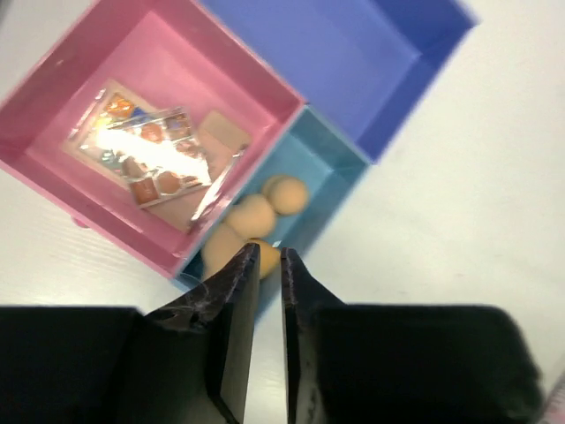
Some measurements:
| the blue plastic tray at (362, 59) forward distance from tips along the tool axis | 26.7 cm. |
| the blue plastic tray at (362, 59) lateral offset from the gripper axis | Right 8.6 cm. |
